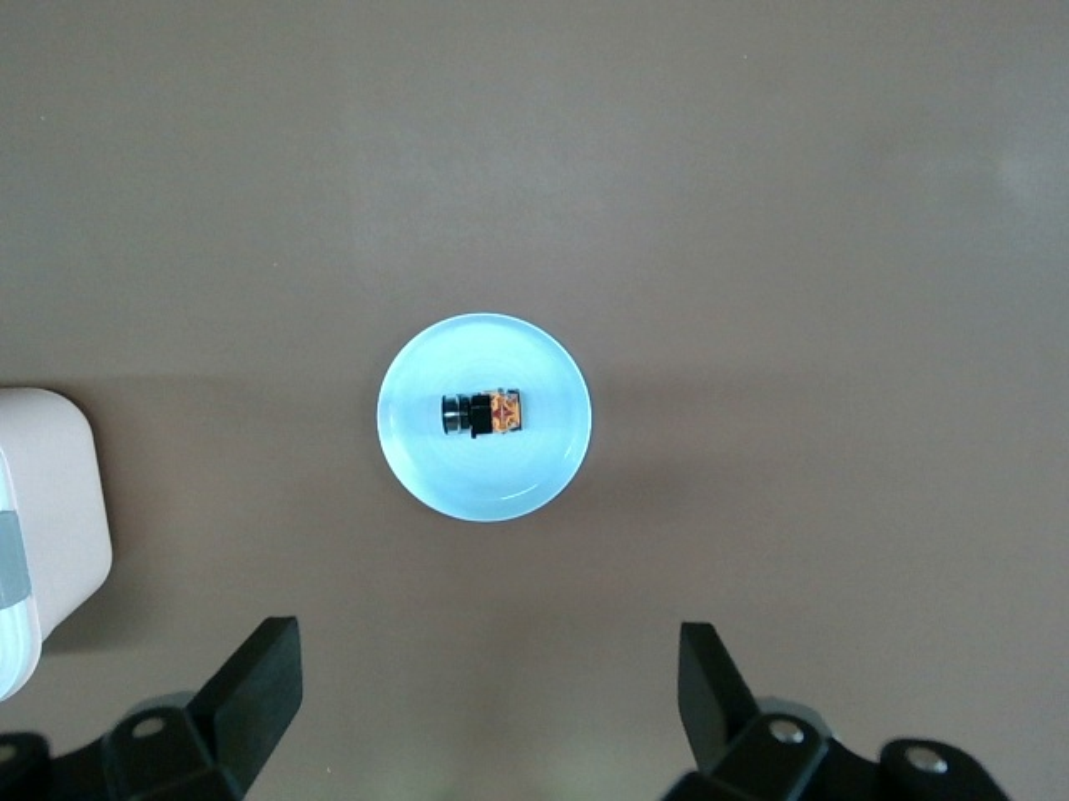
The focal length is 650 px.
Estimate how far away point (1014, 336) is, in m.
0.572
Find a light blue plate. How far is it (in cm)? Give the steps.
Pixel: (495, 476)
Edge pixels: (378, 418), (590, 418)
Size in the image = 590 - 378 = 212 px
Real size ≈ 18.4 cm
Depth = focal length · real size / size in the image = 650 · 18.4 / 212 = 56.4 cm
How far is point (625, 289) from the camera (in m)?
0.558
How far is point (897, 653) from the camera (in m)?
0.629
